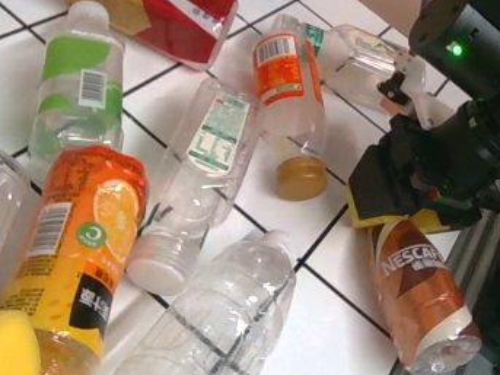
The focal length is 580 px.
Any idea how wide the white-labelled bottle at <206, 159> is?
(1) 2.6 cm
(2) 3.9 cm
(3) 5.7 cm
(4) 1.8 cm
(3) 5.7 cm

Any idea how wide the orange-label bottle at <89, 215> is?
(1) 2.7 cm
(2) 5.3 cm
(2) 5.3 cm

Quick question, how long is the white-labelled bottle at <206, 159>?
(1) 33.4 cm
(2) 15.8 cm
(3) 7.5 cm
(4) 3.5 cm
(2) 15.8 cm

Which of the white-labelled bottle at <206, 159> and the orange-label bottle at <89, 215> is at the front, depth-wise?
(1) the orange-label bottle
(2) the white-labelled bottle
(1) the orange-label bottle

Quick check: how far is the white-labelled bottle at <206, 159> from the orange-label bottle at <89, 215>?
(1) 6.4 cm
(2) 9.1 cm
(2) 9.1 cm

